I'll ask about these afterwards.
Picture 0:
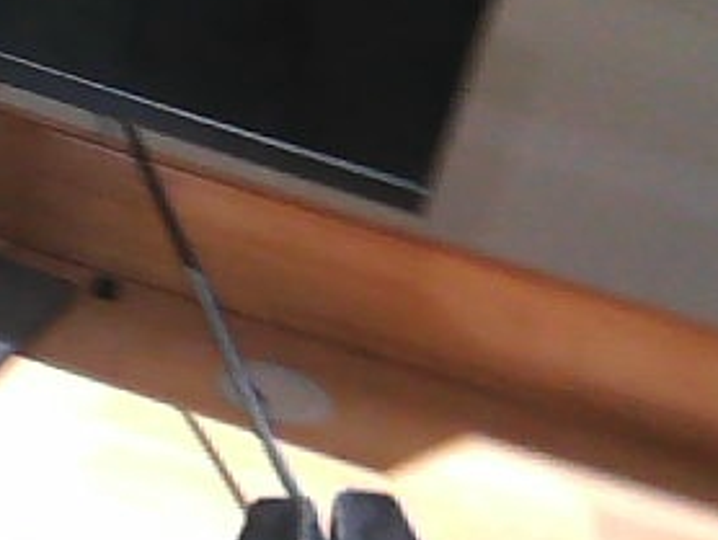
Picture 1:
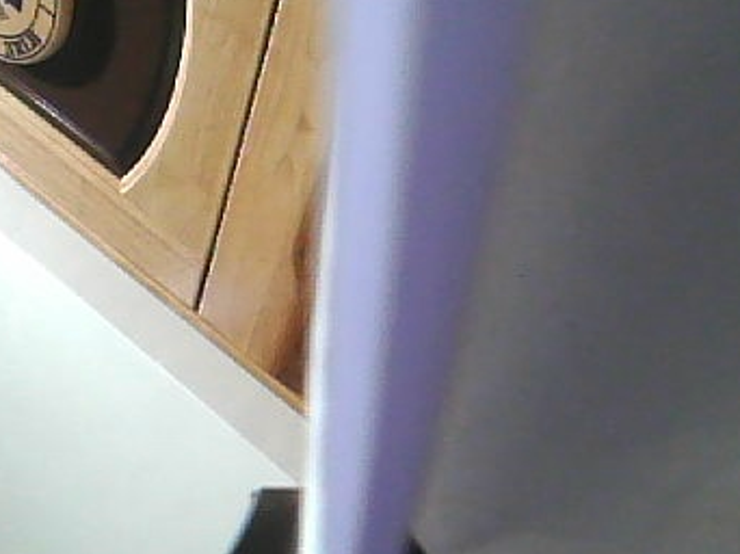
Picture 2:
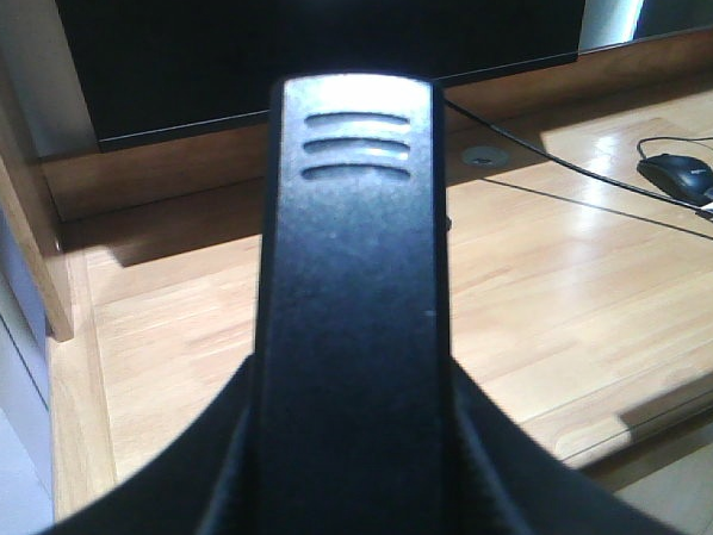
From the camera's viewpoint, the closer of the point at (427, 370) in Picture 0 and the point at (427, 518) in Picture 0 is the point at (427, 518) in Picture 0.
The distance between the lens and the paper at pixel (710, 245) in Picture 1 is 34.8 centimeters.
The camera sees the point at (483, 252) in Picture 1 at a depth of 38.4 centimeters.
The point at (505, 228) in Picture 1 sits 37.6 centimeters from the camera.
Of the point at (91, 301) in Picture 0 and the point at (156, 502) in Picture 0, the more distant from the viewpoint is the point at (91, 301) in Picture 0.
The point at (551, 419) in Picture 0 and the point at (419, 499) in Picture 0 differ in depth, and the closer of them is the point at (419, 499) in Picture 0.
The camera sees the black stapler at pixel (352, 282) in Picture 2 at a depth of 9.5 centimeters.
